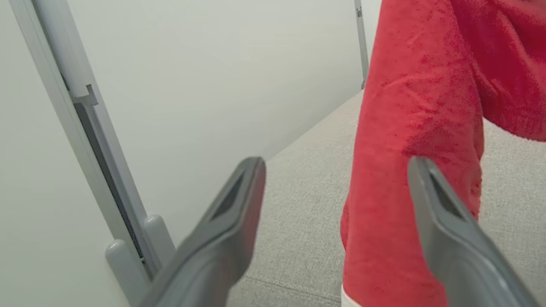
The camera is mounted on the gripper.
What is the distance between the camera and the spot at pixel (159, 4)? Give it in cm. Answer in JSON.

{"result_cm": 73.2}

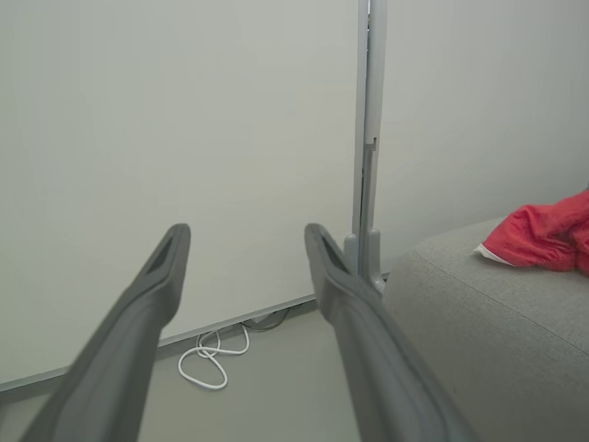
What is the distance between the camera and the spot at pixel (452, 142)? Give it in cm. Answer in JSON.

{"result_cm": 91.7}

